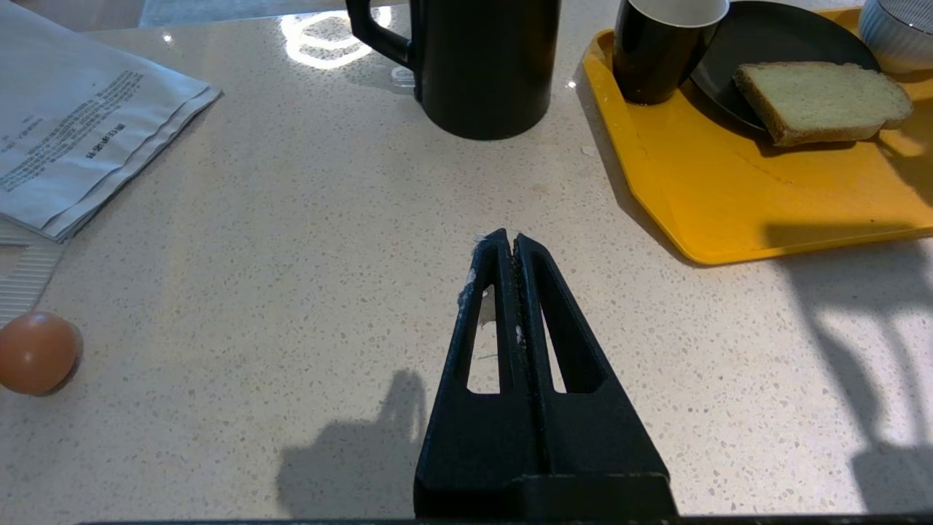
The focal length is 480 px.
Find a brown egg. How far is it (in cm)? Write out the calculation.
Location: (36, 352)
Edge pixels: (41, 311), (41, 396)
Size in pixels = 396 - 311 = 85 px
Real size ≈ 5.9 cm
Distance from the camera = focal length × real size / size in pixels = 480 × 5.9 / 85 = 33.3 cm
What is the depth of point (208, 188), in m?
0.430
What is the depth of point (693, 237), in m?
0.410
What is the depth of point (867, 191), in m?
0.434
